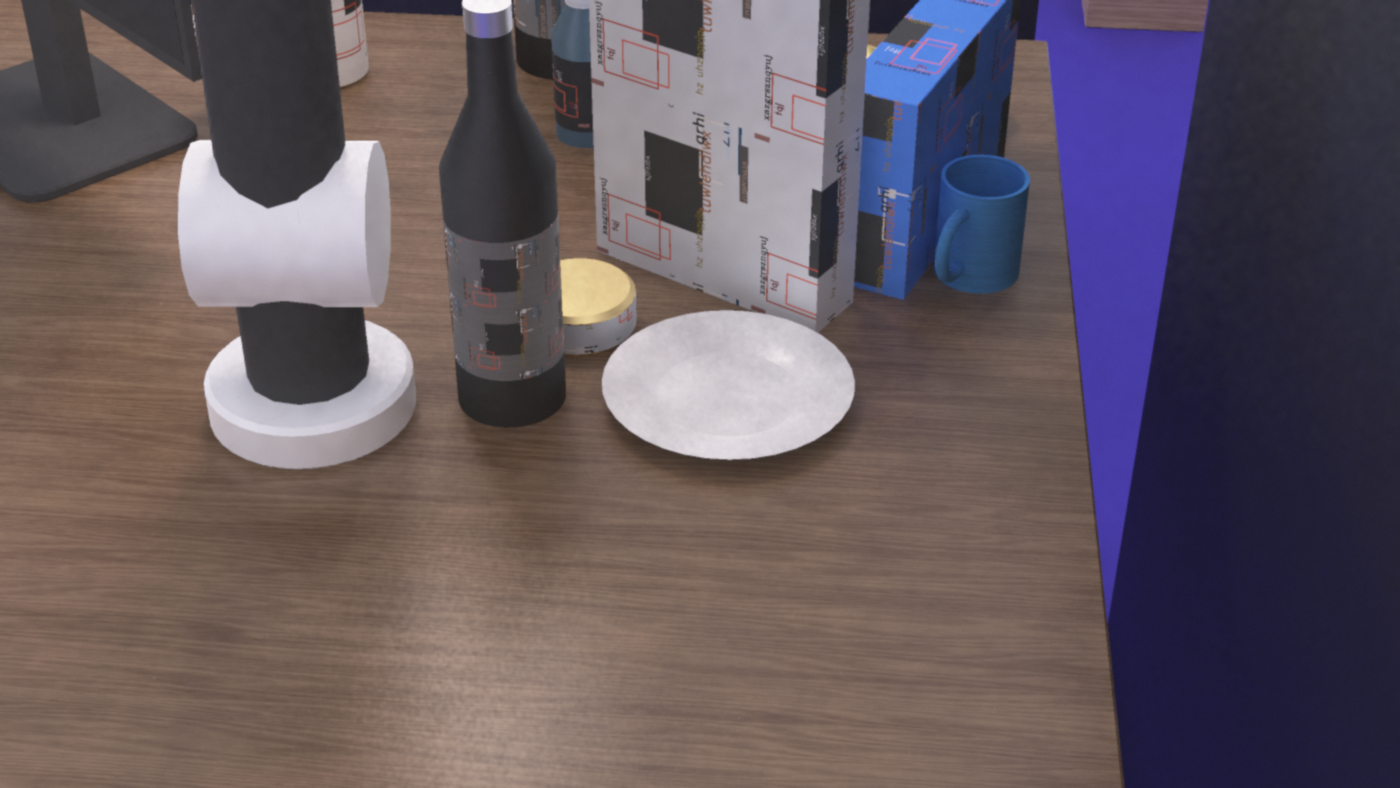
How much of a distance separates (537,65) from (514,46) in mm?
67

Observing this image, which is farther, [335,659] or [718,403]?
[718,403]

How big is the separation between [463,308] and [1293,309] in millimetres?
580

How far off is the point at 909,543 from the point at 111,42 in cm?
97.7

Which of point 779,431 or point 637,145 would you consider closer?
point 779,431

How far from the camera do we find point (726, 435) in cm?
139.0

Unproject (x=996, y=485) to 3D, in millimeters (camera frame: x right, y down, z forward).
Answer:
(197, 61, 1354)

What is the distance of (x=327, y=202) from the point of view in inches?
50.27

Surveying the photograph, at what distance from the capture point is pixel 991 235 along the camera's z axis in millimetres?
1509

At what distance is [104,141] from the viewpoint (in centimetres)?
170.4

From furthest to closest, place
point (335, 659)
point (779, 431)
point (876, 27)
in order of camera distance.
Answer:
point (876, 27), point (779, 431), point (335, 659)

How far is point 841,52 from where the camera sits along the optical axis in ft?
4.508

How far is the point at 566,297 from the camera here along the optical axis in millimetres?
1471

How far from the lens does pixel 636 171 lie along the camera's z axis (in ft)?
4.978

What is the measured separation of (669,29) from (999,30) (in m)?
0.294

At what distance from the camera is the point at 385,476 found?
1.360 metres

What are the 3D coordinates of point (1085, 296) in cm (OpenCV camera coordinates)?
(54.7, -13.8, 288.7)

